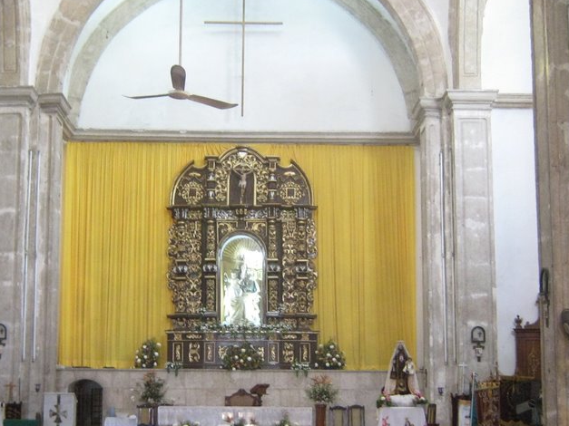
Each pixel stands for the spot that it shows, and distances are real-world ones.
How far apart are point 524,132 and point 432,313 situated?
3.38 metres

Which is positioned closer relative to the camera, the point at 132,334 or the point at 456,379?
the point at 456,379

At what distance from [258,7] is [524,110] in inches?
233

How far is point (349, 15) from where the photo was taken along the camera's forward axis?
20303 millimetres

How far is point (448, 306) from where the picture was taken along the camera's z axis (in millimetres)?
16766

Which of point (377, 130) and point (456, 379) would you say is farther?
point (377, 130)

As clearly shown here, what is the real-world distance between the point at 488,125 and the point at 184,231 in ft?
20.0

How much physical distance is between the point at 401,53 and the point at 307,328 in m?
5.62

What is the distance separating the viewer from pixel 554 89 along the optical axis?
9.59 meters

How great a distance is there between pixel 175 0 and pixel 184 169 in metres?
3.39

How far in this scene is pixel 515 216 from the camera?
17185 millimetres

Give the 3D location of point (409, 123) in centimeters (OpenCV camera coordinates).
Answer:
(242, -173, 1990)

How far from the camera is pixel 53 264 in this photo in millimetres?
17571

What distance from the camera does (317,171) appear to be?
1979 centimetres

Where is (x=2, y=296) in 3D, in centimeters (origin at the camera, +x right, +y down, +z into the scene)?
(-452, 134, 1591)

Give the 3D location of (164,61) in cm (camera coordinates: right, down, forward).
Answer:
(-236, -299, 1993)

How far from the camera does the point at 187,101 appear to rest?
65.5ft

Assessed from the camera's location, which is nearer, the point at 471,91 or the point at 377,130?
the point at 471,91

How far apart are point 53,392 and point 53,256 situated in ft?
8.12

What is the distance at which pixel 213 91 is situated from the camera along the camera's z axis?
1994cm

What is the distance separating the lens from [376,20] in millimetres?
20048
